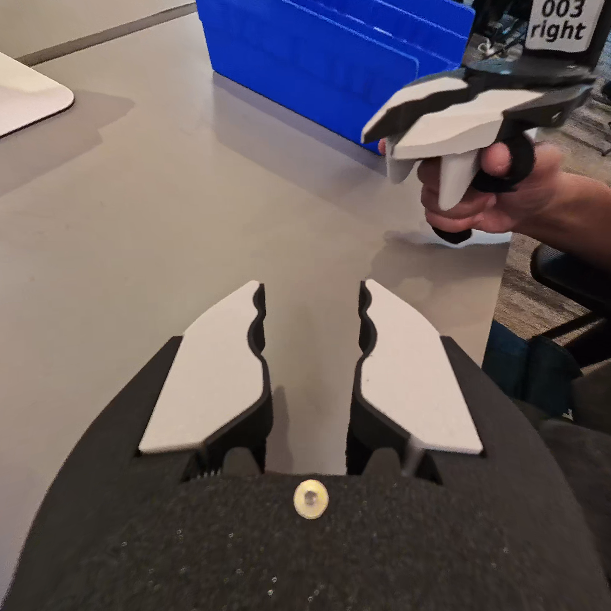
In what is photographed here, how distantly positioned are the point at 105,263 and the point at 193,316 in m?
0.09

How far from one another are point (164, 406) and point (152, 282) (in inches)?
7.20

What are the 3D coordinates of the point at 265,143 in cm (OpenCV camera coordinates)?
(-4.6, -19.0, 32.8)

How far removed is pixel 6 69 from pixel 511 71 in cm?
49.8

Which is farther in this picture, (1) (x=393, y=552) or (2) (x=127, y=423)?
(2) (x=127, y=423)

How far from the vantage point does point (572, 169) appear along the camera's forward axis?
1.75 metres

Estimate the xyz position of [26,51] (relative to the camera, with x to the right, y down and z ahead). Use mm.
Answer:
(-336, -307, 350)

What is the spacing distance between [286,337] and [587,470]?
21.4cm

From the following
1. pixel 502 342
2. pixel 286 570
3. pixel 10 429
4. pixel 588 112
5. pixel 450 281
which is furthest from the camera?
pixel 588 112

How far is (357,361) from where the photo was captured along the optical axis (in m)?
0.21

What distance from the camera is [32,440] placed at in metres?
0.17

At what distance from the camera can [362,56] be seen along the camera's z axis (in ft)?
0.88

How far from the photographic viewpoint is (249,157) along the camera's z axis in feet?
1.02

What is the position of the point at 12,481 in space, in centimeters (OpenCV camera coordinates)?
(-15.9, 9.6, 16.0)

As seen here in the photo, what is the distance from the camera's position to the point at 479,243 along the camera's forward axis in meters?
0.29

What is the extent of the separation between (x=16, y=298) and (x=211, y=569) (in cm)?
25.7

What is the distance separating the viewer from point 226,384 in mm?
76

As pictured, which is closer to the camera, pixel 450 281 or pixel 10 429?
pixel 10 429

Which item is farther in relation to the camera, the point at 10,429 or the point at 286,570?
the point at 10,429

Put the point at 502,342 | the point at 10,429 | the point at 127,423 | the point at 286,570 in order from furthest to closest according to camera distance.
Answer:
1. the point at 502,342
2. the point at 10,429
3. the point at 127,423
4. the point at 286,570

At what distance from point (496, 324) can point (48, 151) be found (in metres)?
0.56

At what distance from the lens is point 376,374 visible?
0.08 metres

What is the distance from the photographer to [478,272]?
0.28 metres
